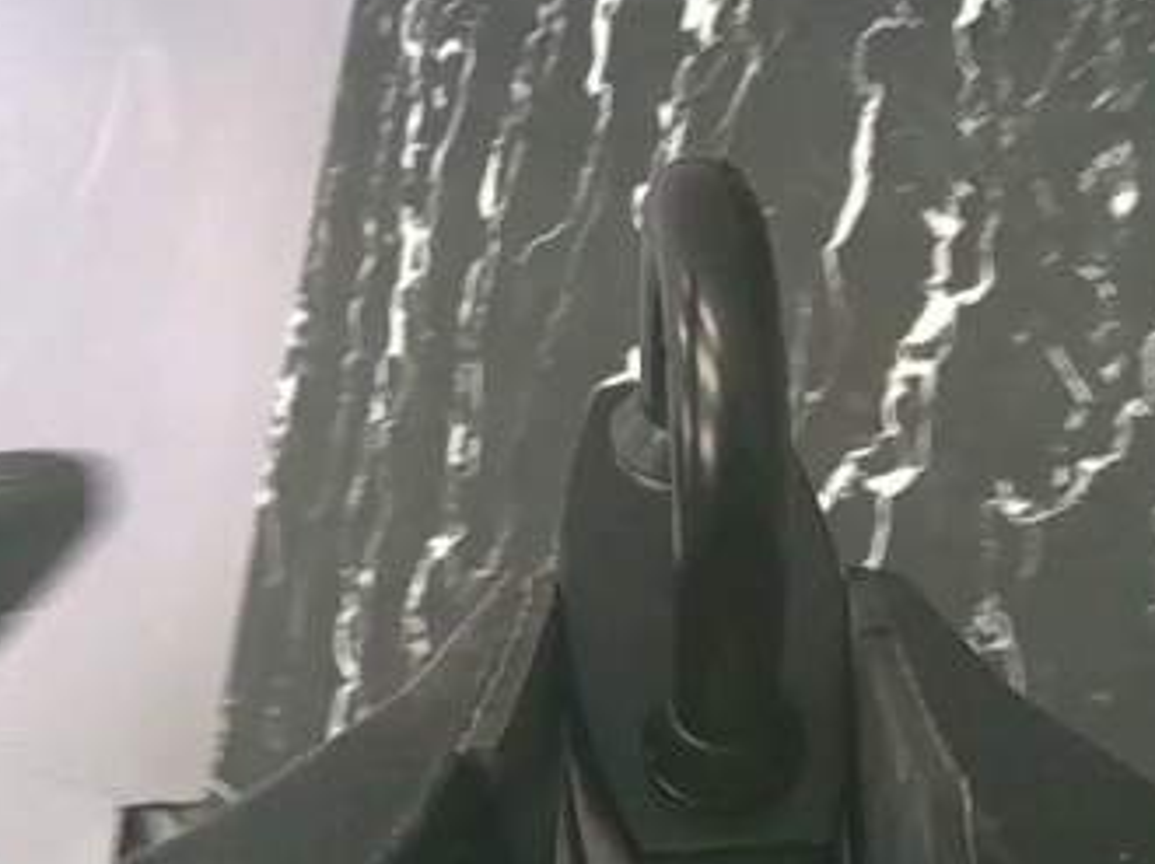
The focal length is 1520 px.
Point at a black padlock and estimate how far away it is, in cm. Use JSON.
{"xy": [701, 568], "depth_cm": 11.2}
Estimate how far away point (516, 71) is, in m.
0.589
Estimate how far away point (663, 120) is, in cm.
51.7
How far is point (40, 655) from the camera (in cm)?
70.3
